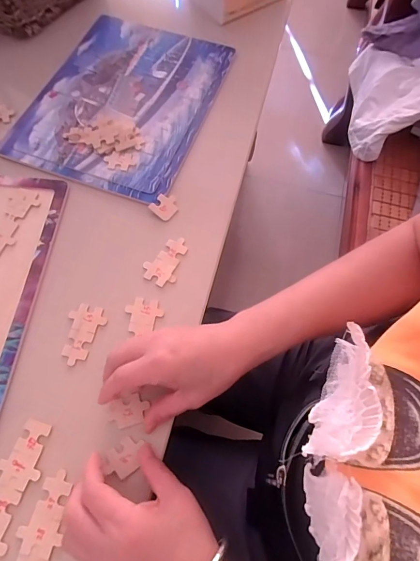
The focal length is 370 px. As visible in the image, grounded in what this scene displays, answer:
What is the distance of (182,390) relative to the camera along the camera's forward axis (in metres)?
0.312

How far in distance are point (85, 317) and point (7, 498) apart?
16.5cm

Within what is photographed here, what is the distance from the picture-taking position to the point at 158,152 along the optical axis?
459mm

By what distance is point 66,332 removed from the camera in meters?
0.370

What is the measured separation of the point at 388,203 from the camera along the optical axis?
664mm

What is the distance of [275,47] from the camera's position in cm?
63.0

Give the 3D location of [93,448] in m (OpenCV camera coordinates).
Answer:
(-0.103, 0.149, 0.330)

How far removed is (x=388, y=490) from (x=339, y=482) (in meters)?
0.027

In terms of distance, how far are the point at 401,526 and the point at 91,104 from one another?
1.731ft

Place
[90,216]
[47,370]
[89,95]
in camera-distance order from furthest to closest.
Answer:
[89,95] → [90,216] → [47,370]

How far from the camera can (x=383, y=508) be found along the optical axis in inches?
7.73

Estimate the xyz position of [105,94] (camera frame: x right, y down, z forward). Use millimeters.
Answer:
(-140, -248, 498)

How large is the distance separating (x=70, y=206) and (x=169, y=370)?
9.48 inches

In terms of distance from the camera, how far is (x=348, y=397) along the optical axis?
0.240m

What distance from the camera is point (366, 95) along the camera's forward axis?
0.778 m

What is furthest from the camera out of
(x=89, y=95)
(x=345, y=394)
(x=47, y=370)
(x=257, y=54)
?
(x=257, y=54)

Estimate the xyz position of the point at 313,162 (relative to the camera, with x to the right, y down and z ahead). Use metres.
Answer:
(0.322, -0.365, 1.152)

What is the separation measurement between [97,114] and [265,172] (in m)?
0.725

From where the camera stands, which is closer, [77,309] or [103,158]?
[77,309]

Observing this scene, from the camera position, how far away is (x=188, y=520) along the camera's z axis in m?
0.277

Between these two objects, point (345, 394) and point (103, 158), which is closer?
point (345, 394)

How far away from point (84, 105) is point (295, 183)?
0.774 meters

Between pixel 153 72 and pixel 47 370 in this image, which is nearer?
pixel 47 370
